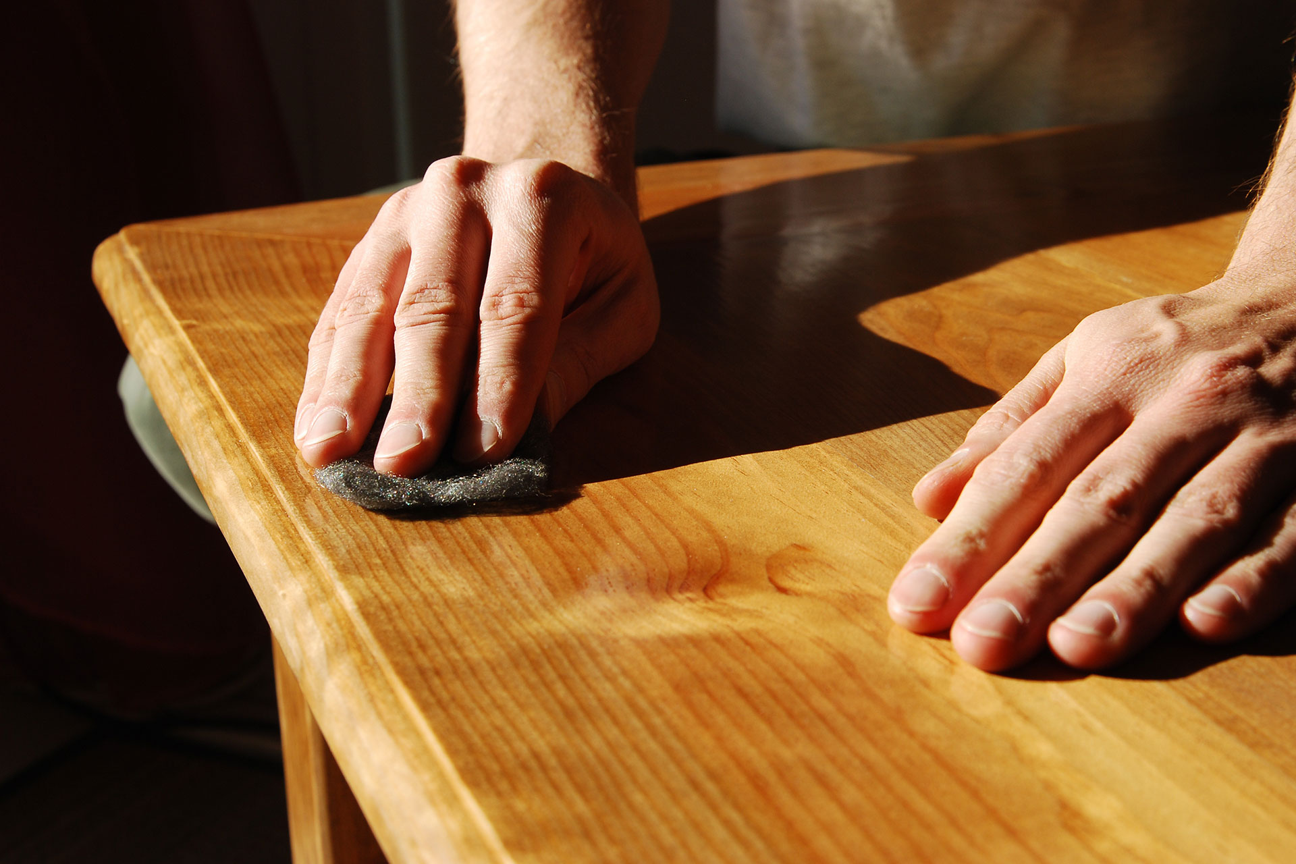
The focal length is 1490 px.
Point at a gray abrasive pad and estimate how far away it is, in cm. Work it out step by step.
Pixel: (442, 476)
Endpoints: (320, 483), (549, 468)
Size in pixels = √((549 − 320)² + (483 − 468)²) = 229 px
Physical size ≈ 8.0 cm
Distance = focal length × physical size ÷ size in pixels = 1490 × 8.0 ÷ 229 = 52.1 cm
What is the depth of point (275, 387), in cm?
59.7
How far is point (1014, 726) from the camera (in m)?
0.44
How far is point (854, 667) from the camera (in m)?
0.46
